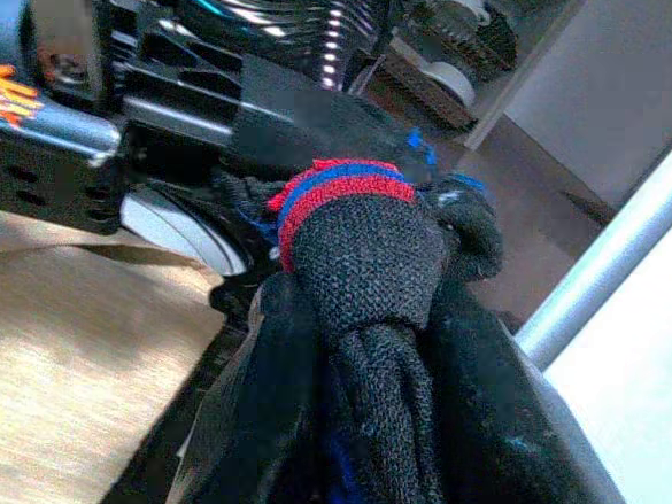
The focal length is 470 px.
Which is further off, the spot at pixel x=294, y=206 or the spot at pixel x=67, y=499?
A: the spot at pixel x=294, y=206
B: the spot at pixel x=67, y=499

B

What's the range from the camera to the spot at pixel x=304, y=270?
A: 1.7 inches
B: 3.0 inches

B

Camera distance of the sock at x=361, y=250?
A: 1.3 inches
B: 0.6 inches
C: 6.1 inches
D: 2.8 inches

D

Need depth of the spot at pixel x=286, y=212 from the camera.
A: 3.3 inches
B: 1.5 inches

A

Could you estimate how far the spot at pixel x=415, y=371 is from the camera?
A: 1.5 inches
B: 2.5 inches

B

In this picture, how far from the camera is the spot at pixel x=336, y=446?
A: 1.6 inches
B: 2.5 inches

B

